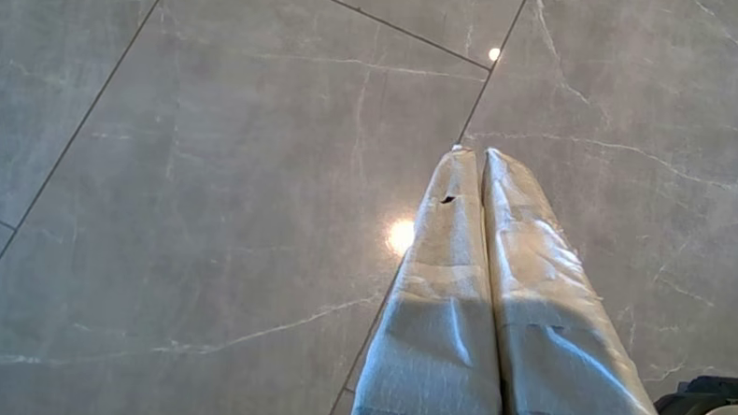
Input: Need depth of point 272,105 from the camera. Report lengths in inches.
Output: roughly 30.1 in
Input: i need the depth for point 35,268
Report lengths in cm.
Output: roughly 73.7 cm
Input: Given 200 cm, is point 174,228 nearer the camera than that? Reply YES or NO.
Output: YES
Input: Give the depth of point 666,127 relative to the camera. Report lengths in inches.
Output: roughly 29.3 in
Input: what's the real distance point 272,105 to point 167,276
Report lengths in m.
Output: roughly 0.239 m
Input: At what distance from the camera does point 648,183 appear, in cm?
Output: roughly 73.2 cm
